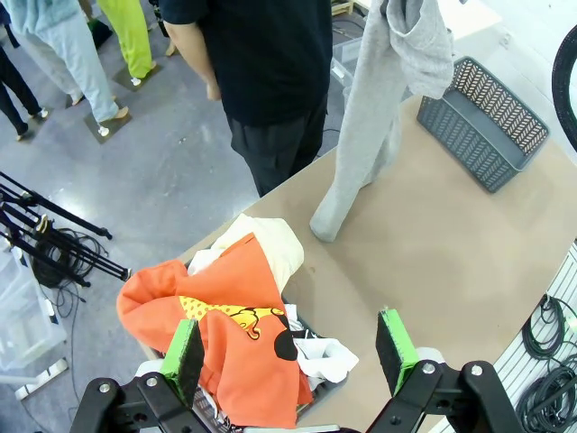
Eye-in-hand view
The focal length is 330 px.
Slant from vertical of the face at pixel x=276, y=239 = 44 deg
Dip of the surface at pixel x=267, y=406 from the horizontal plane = 14 deg
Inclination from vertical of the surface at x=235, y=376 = 56 deg
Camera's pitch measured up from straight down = 23 deg
